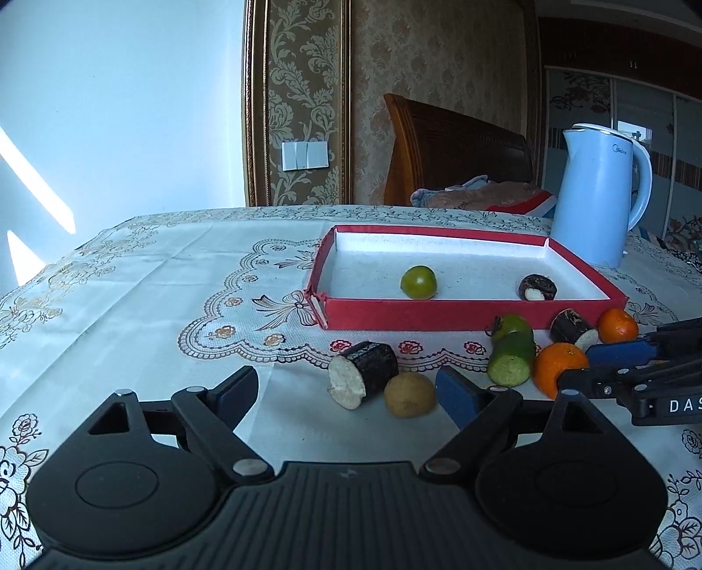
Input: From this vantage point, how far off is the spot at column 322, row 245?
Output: About 35.1 cm.
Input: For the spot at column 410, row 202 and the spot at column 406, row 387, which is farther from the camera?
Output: The spot at column 410, row 202.
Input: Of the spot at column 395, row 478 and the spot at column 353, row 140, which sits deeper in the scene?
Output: The spot at column 353, row 140.
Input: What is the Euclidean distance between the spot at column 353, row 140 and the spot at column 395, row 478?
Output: About 124.9 cm.
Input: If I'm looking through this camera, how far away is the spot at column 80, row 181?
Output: About 60.5 cm.
